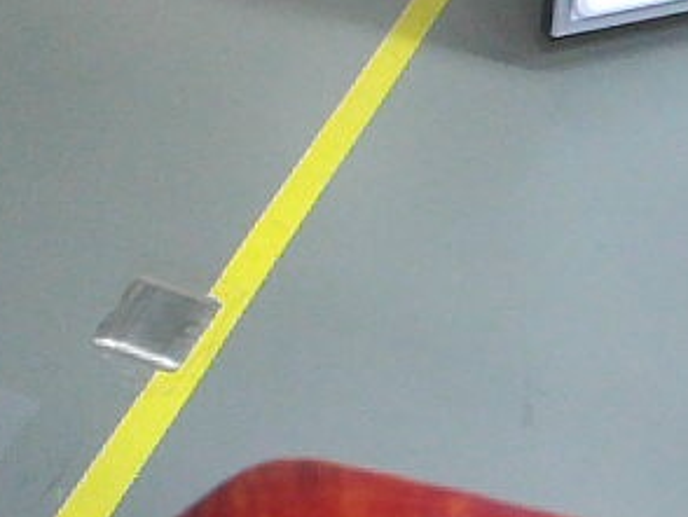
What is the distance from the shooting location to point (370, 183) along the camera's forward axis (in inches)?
62.70

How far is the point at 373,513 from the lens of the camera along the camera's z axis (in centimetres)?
9.6

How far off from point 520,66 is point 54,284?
749 mm

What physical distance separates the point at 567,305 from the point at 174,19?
2.724ft

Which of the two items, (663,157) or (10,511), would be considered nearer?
(10,511)

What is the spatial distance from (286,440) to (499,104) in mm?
642

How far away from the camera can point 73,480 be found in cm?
129.7

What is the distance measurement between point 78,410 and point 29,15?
803mm

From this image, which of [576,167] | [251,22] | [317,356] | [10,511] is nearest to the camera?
[10,511]

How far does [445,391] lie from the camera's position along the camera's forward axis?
1.345 metres

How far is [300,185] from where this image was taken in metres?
1.596

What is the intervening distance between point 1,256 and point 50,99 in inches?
12.45

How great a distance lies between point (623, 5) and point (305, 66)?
1.563 feet

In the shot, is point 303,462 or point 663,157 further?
point 663,157

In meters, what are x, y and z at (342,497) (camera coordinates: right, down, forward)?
(0.000, 0.021, 0.099)

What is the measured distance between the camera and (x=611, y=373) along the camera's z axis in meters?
1.347

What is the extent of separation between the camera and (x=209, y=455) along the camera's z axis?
1.307 metres

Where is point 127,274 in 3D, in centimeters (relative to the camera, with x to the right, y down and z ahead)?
(-27.7, 2.2, 150.7)

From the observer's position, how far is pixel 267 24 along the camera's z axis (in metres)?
1.853

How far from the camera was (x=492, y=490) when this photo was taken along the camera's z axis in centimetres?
125.1

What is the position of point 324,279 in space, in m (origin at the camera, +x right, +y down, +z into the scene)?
(-0.025, 0.027, 1.479)

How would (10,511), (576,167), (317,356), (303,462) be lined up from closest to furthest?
(303,462) < (10,511) < (317,356) < (576,167)

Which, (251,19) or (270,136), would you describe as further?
(251,19)
